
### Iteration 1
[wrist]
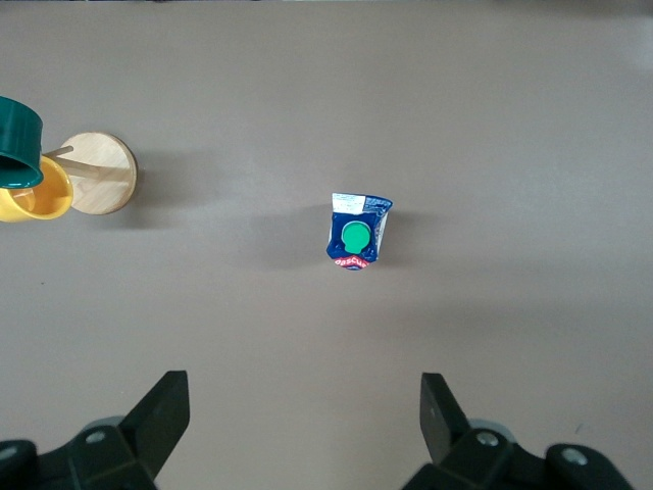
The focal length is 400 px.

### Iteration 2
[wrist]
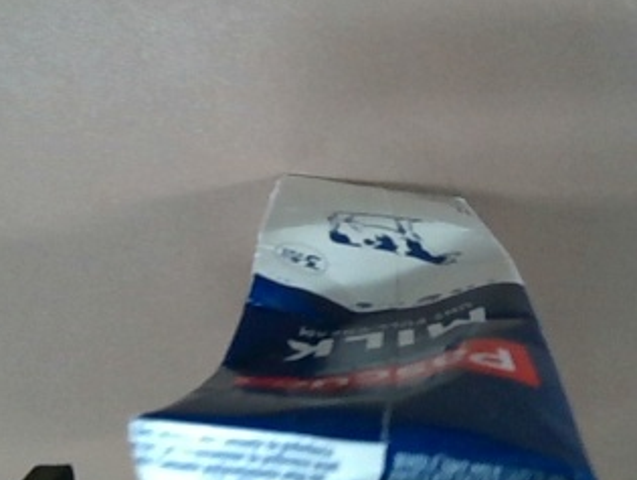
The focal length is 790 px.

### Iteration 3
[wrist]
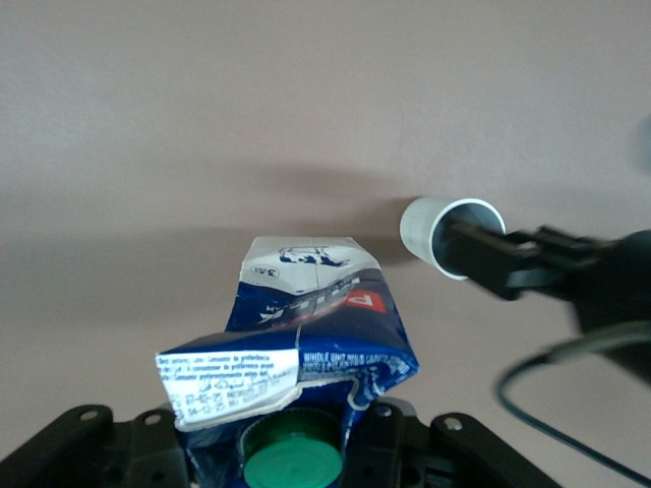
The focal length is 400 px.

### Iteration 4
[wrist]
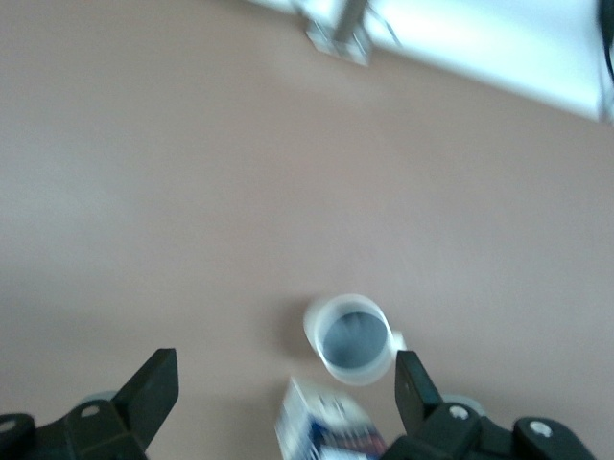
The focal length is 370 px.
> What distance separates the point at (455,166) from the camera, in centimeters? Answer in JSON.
{"value_cm": 53.1}
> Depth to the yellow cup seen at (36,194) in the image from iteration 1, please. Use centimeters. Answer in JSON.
{"value_cm": 49.2}
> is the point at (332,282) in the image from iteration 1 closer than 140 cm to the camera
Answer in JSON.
{"value": true}
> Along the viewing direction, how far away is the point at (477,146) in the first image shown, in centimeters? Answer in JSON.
{"value_cm": 61.8}
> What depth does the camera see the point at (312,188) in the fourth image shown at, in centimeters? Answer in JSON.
{"value_cm": 49.3}
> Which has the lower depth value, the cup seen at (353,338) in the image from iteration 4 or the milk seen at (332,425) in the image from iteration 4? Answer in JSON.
{"value": "milk"}
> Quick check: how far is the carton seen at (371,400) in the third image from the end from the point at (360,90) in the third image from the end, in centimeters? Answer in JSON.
{"value_cm": 18.7}
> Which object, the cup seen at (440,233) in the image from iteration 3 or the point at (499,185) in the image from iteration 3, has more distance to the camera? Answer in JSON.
{"value": "point at (499,185) in the image from iteration 3"}
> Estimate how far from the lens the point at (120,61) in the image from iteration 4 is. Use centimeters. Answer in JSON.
{"value_cm": 46.7}
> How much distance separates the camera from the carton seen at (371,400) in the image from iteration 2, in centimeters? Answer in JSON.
{"value_cm": 11.5}
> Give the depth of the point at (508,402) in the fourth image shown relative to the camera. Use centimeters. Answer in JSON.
{"value_cm": 51.1}
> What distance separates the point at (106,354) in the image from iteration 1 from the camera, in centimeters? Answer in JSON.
{"value_cm": 65.6}
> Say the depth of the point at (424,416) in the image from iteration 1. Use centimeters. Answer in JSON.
{"value_cm": 14.8}
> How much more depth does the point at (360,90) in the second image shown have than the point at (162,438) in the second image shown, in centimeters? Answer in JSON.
{"value_cm": 18.0}
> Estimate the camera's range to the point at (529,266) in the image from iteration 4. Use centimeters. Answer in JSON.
{"value_cm": 53.5}
